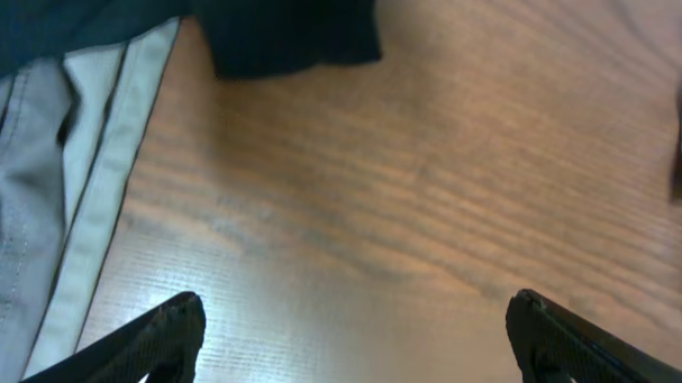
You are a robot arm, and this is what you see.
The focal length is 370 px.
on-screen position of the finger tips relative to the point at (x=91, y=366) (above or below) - above
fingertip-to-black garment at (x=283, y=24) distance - 14 cm
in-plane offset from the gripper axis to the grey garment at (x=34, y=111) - 13 cm to the left and 3 cm up
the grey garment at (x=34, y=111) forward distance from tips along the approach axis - 8 cm
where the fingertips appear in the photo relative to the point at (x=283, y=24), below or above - below
